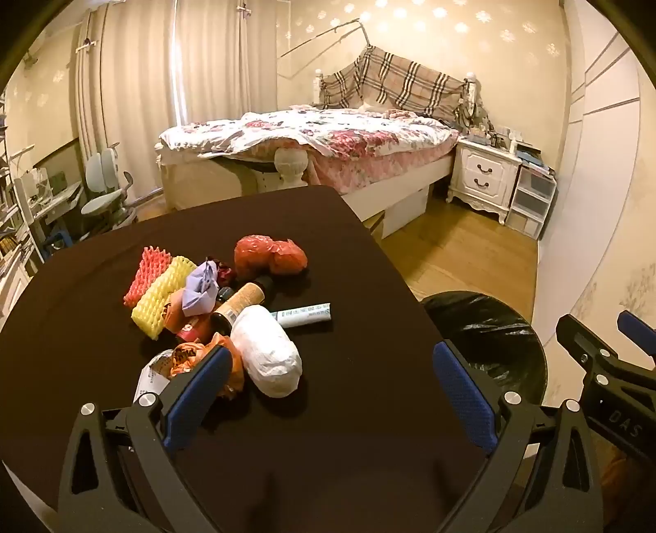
The depth of pixel (212, 272) is 0.20 m.
Of pixel (434, 216) and pixel (187, 274), the one in front from the camera's view is pixel (187, 274).
Pixel (212, 272) and pixel (440, 108) sit about 2.22 m from each other.
distance from pixel (469, 264) to pixel (454, 130) is roughly 1.09 m
The camera is separated from pixel (438, 193) by 1.89 m.
